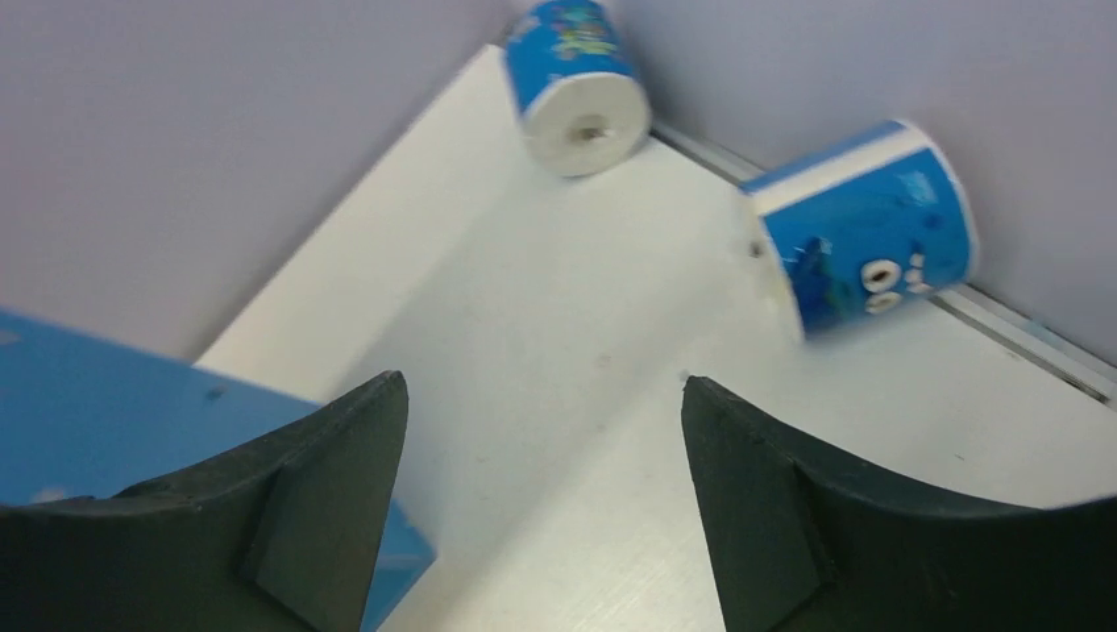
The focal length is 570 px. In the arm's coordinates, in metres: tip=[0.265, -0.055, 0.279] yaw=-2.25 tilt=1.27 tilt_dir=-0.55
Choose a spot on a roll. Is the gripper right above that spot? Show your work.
Roll: pixel (580, 95)
Spot straight below the gripper: (703, 479)
Offset right in the picture ~ -0.056 m
Offset up in the picture ~ 0.286 m
Picture right, in the arm's axes = (cos(yaw), sin(yaw)) = (cos(-2.25), sin(-2.25)) = (-0.628, -0.778)
Picture up, in the arm's axes = (-sin(yaw), cos(yaw)) = (0.778, -0.628)
Move = offset right * picture right + offset up * picture up = -0.056 * (-0.628, -0.778) + 0.286 * (0.778, -0.628) = (0.258, -0.136) m
Goal = tip + move = (0.265, -0.055) + (0.258, -0.136) = (0.523, -0.191) m
Distance to move = sqrt(0.258**2 + (-0.136)**2) = 0.292 m
Lined up (within 0.02 m)? 0.292 >= 0.02, so no
